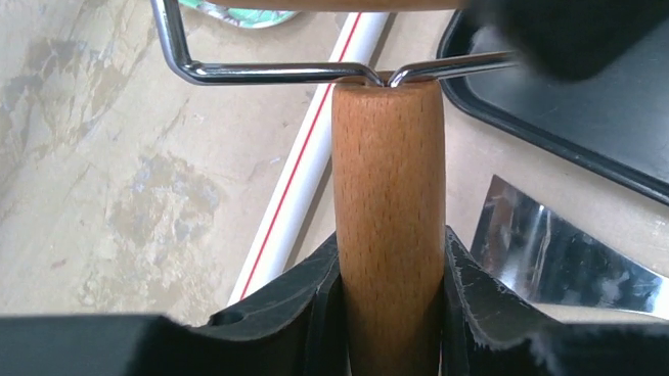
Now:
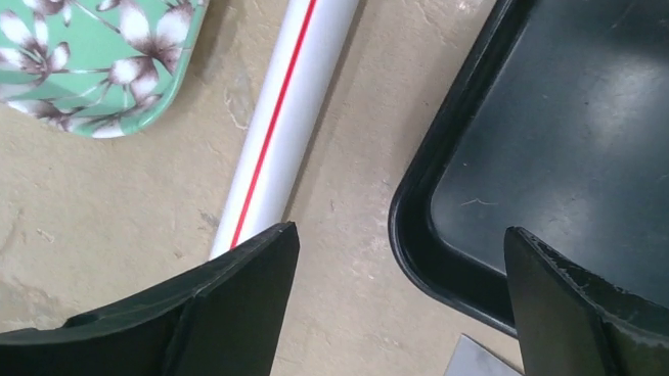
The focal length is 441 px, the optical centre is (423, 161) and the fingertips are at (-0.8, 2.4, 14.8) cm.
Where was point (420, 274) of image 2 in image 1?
[460, 97]
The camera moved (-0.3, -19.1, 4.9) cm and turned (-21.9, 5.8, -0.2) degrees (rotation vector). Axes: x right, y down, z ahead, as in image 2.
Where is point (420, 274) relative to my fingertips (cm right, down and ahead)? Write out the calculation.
In image 1: (460, 97)
Lens distortion: small
Corrected for the turn = (460, 97) rotated by (21.9, -5.8, 0.2) degrees = (417, -95)
Disparity in y = -95 − 274 = -369 px
Pixels from centre = -95 − 161 = -256 px
Depth = (focal length × move down − pixels from centre × move ahead) ÷ disparity = (441 × (-19.1) − (-256) × 4.9) ÷ (-369) = (-8423.1 − (-1254.4)) ÷ (-369) = -7168.7 ÷ (-369) = 19.4 cm
Right of the camera = (x − centre x) × depth ÷ focal length = (420 − 423) × 19.4 ÷ 441 = -0.1 cm
Down from the camera = (y − centre y) × depth ÷ focal length = (274 − 161) × 19.4 ÷ 441 = 5.0 cm
From the fingertips = (right, down, depth) − fingertips = (-0.1, 5.0, 19.4) − (-0.8, 2.4, 14.8) = (0.7, 2.6, 4.6) cm
Between the fingers? no
